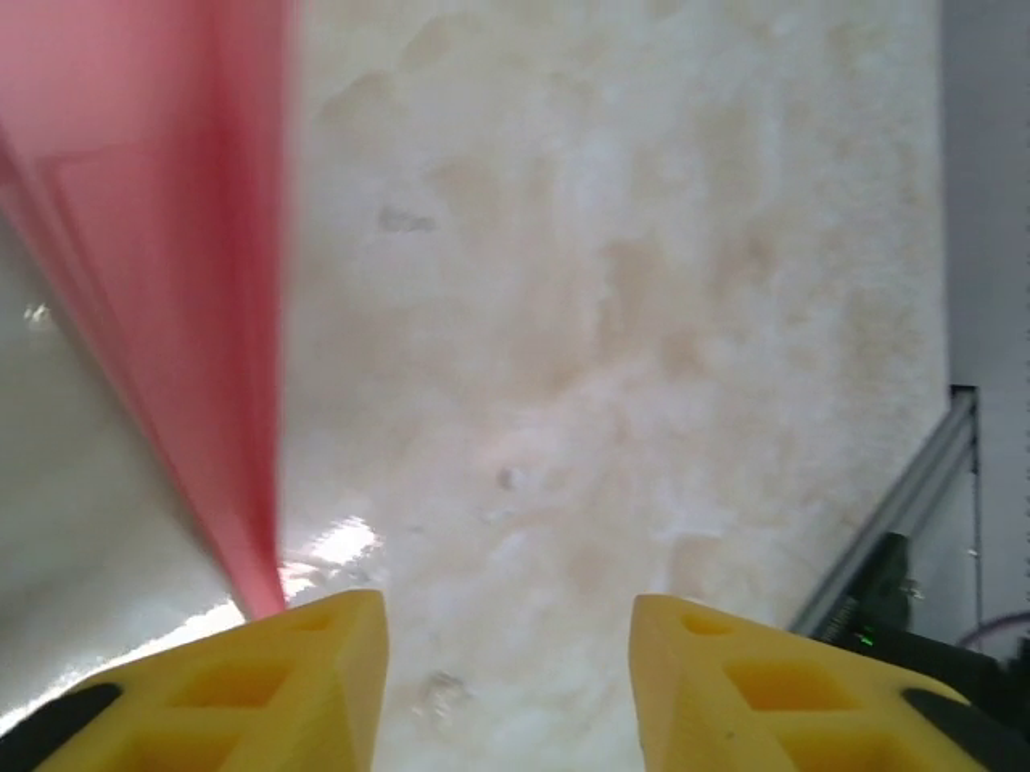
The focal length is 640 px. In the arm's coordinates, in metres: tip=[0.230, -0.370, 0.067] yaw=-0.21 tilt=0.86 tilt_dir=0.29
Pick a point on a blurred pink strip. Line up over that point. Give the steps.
Blurred pink strip: at (179, 275)
Where the gripper would land: (321, 538)
Error right in the picture ≈ -0.026 m
Error up in the picture ≈ 0.053 m
Picture right, in the arm's axes = (cos(yaw), sin(yaw)) = (cos(-0.21), sin(-0.21)) = (0.978, -0.208)
Picture up, in the arm's axes = (-sin(yaw), cos(yaw)) = (0.208, 0.978)
Move = error right × picture right + error up × picture up = -0.026 × (0.978, -0.208) + 0.053 × (0.208, 0.978) = (-0.014, 0.057) m
Goal = tip + move = (0.230, -0.370) + (-0.014, 0.057) = (0.216, -0.313) m
Distance to move = √((-0.014)² + 0.057²) = 0.059 m
Already lined up (within 0.02 m)? 0.059 ≥ 0.02, so no
